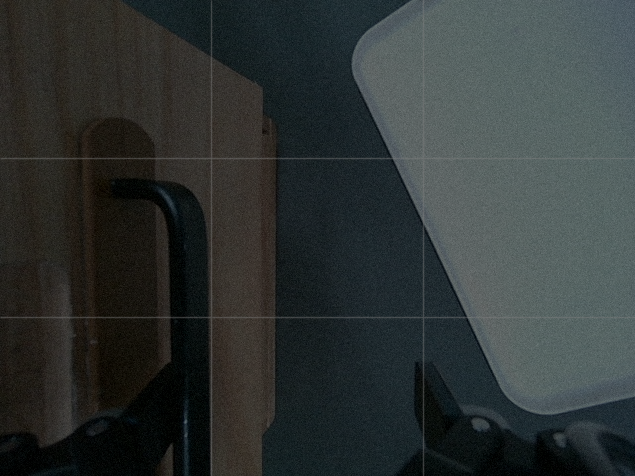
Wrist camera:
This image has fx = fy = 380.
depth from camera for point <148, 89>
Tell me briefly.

The z-distance from the camera to point <148, 89> is 6.4in.

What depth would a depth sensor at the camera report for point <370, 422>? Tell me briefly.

Looking through the camera, point <370, 422> is about 15.8in away.

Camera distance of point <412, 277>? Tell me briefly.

Point <412, 277> is at a depth of 14.7in.

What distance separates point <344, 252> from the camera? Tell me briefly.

The estimated depth of point <344, 252> from the camera is 15.6in.

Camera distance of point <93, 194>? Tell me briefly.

Measured from the camera, point <93, 194> is 5.4in away.

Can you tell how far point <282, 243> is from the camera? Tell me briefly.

From the viewpoint of this photo, point <282, 243> is 16.7in away.

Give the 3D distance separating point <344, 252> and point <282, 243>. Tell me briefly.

distance from point <344, 252> to point <282, 243> is roughly 2.9in

